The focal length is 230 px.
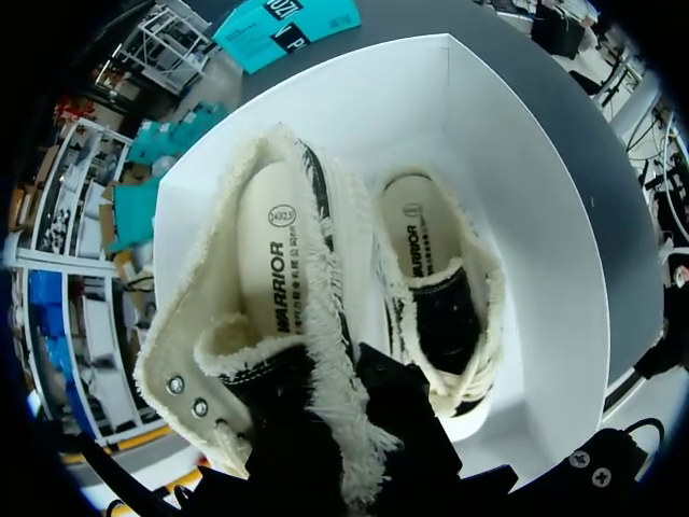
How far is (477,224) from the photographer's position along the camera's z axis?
20.5cm

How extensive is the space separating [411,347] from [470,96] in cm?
19.2

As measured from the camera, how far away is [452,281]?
0.472 ft

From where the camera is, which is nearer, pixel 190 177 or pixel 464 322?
pixel 464 322

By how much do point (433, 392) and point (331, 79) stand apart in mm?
242

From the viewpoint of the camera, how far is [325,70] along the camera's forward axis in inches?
4.75

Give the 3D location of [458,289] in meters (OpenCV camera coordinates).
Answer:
(0.074, 0.017, 0.144)

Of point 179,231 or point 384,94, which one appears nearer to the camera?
point 384,94

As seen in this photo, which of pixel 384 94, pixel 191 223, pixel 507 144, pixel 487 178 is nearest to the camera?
pixel 507 144

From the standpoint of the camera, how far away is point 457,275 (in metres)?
0.144

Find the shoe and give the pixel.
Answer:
(269, 270)

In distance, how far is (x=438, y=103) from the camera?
0.560ft

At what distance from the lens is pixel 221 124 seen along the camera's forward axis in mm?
139

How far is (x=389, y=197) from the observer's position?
0.200 metres

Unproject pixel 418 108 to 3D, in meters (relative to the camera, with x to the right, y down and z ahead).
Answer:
(0.066, -0.152, 0.176)

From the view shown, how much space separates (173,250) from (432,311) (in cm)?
23.3

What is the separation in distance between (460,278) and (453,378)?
0.072 meters

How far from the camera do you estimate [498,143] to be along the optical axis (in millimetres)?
125
